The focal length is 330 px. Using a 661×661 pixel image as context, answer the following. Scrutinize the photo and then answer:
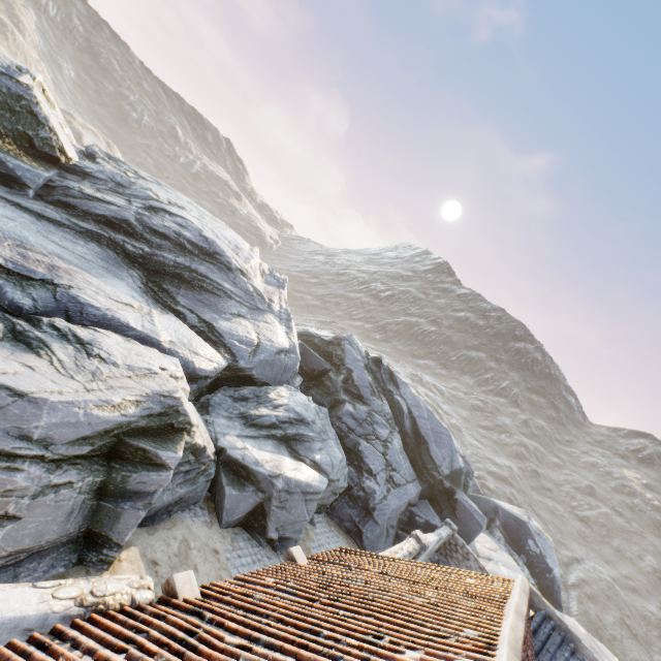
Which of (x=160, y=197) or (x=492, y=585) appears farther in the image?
(x=160, y=197)

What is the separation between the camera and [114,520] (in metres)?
7.30

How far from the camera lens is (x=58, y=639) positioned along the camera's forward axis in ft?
11.5

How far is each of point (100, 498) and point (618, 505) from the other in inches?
3260

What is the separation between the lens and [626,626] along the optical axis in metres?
34.5

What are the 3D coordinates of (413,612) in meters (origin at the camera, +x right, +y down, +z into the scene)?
(1.23, 4.16, 4.87)

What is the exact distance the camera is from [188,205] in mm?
20203

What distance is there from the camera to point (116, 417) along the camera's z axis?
6926 millimetres

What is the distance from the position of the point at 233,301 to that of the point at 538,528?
27.3 m

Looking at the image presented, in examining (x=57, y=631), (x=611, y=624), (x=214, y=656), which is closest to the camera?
(x=214, y=656)

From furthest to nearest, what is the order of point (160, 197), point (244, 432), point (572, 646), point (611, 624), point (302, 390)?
point (611, 624)
point (302, 390)
point (160, 197)
point (244, 432)
point (572, 646)

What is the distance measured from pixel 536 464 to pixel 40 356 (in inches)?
2834

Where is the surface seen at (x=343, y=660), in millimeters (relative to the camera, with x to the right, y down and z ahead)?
(135, 3457, 3463)

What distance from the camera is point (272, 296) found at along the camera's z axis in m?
19.5

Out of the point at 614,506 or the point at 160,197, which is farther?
the point at 614,506

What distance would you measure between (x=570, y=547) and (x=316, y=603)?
177ft

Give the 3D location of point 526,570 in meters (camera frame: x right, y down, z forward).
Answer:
(12.60, 15.46, 21.28)

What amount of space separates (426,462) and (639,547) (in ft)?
191

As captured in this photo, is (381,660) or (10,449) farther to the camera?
(10,449)

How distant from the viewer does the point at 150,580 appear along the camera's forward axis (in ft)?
15.6

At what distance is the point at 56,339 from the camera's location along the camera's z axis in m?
8.19

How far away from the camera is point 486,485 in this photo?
40.3 m

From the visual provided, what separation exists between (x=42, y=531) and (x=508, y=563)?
942 inches
